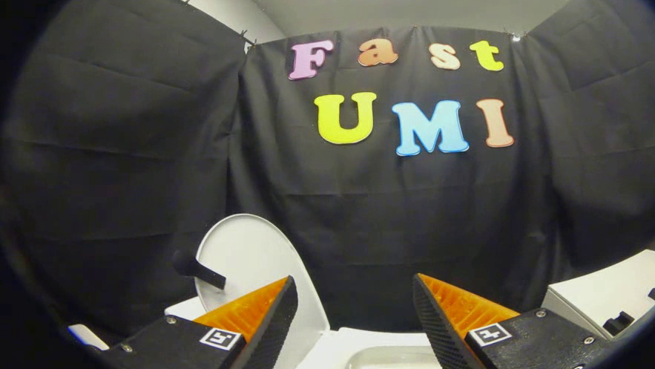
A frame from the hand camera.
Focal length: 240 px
**Question:** What's the z-distance of the spot at (167, 286) from the camera, in cm?
**Answer:** 85.8 cm

**Question:** What distance is the spot at (262, 189) from the camera at, in cm?
**Answer:** 118.7 cm

**Question:** Camera-to-spot at (487, 90) range, in cm?
**Answer:** 99.5 cm

